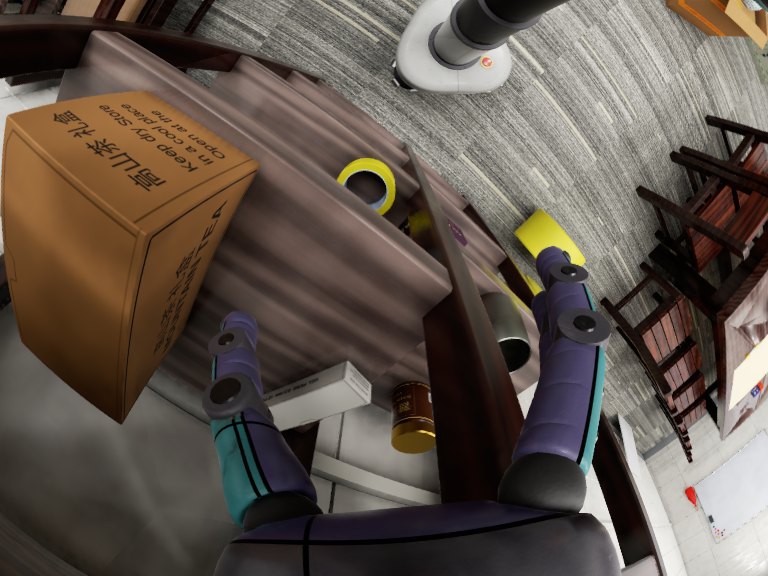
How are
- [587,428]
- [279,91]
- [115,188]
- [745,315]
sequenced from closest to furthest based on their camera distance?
1. [587,428]
2. [115,188]
3. [279,91]
4. [745,315]

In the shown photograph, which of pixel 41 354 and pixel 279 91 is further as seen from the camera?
pixel 279 91

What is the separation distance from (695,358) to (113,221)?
2673 millimetres

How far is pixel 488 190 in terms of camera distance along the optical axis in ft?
4.521

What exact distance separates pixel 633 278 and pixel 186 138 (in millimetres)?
2217

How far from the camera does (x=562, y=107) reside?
44.86 inches

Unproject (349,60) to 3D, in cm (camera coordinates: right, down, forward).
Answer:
(-14.2, -93.6, 108.8)

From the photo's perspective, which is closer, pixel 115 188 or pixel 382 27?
pixel 115 188

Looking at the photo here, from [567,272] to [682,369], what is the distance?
2.518 meters

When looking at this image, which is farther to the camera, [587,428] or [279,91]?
[279,91]

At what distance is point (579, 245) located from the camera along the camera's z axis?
1501 millimetres

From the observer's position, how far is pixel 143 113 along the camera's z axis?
153mm

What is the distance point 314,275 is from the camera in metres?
0.267

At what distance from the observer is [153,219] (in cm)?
10.9

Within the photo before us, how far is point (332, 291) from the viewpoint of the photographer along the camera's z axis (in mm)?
275

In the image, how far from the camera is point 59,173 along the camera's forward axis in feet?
0.276

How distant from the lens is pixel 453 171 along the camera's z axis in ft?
4.394

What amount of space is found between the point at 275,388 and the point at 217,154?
0.265 m

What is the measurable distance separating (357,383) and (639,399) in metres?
3.326

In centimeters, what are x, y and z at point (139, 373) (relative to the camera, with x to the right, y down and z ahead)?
(-18.9, 6.6, 19.2)

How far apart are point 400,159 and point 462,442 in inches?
32.79

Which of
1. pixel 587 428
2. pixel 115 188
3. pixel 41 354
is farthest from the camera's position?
pixel 41 354

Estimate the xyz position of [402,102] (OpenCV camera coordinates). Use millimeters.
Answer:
(77, -772, 1185)
